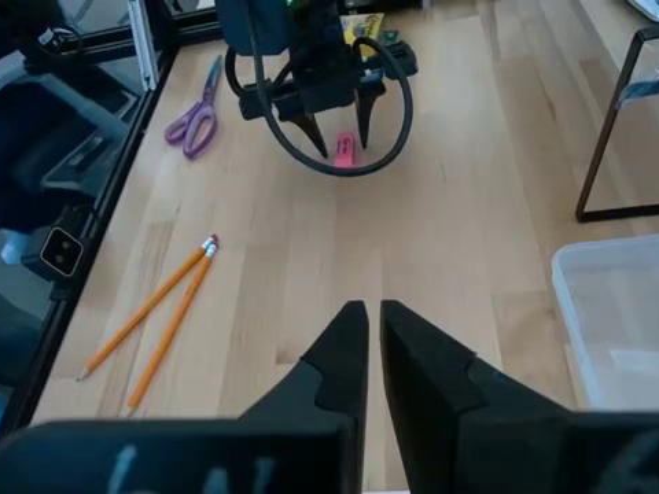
(1) Compute the depth of point (387, 40) in camera coordinates. I need it in inches.
Solution: 23.9 in
(2) What's the distance to point (453, 146) from the camera position, in inches?
Solution: 19.0 in
(3) Let me check the distance from point (261, 161) to point (453, 146). I need it in inches.
Solution: 8.8 in
(4) Say the depth of point (567, 261). I need it in inches.
Solution: 14.9 in
